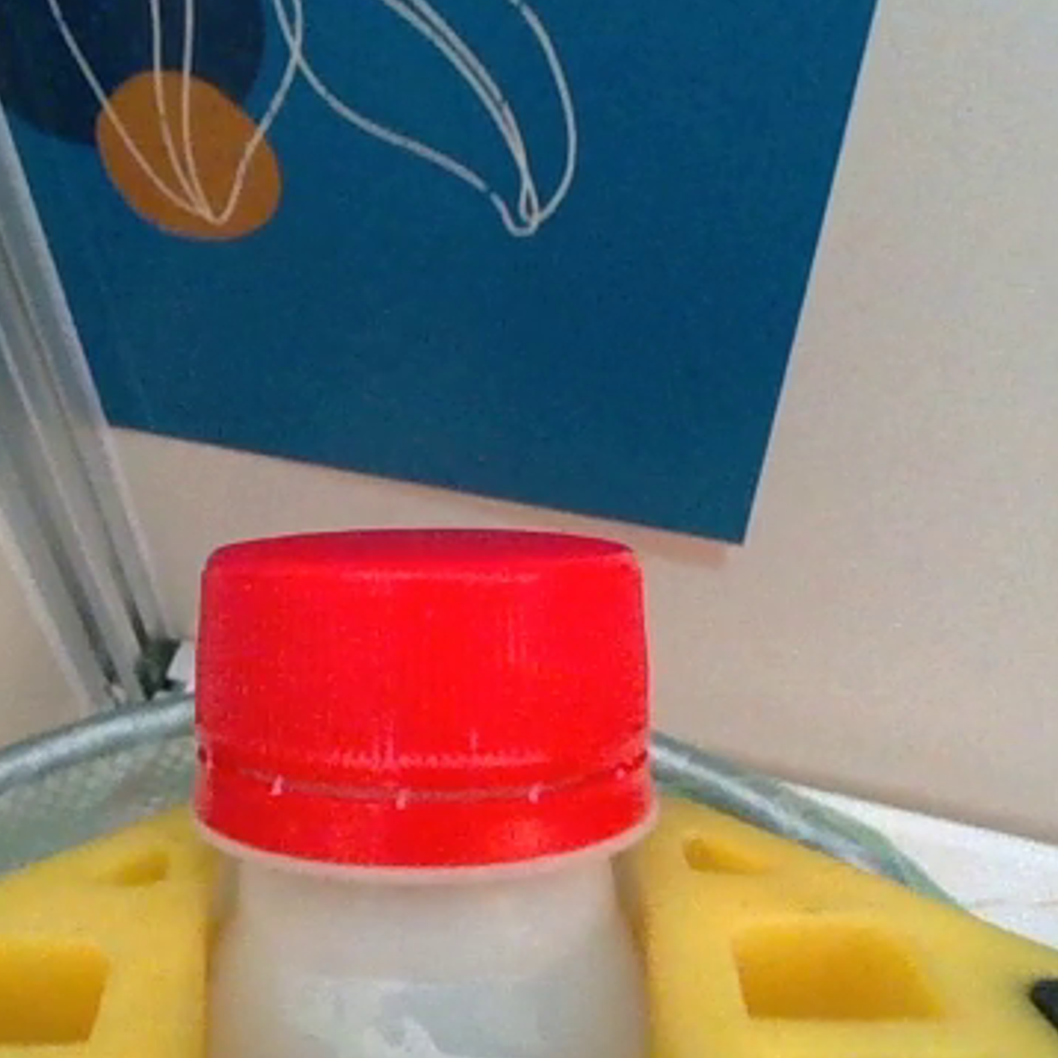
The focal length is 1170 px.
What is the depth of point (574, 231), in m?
0.337
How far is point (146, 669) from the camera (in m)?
0.556
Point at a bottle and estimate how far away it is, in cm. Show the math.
Pixel: (424, 701)
Edge pixels: (211, 839), (633, 839)
Size in the image = 633 − 211 = 422 px
Physical size ≈ 2.8 cm
Distance = focal length × physical size ÷ size in the image = 1170 × 2.8 ÷ 422 = 7.8 cm
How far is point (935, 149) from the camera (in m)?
0.288
